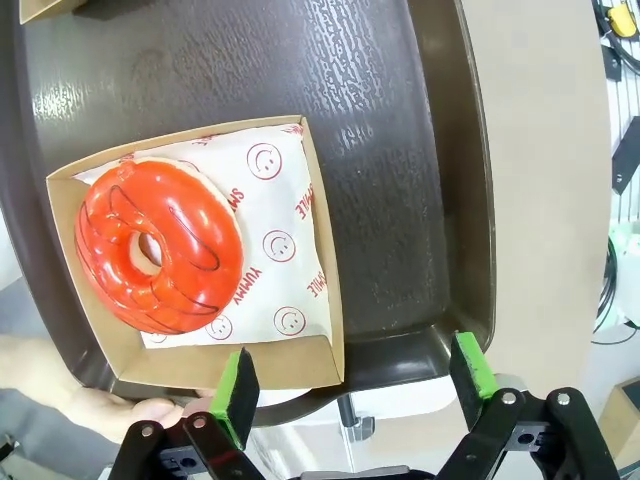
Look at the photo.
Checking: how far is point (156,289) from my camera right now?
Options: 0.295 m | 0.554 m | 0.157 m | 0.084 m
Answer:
0.157 m
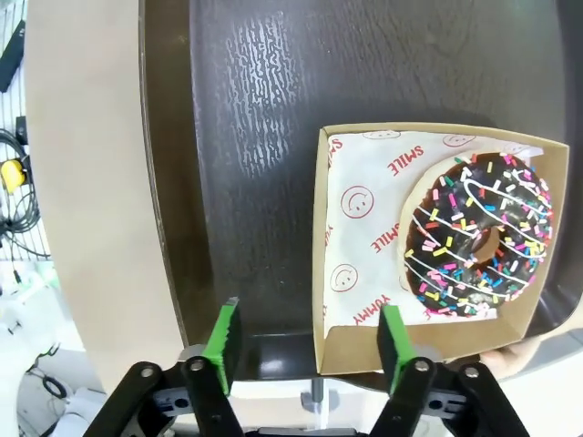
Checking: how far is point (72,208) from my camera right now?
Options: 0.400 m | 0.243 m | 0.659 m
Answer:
0.400 m
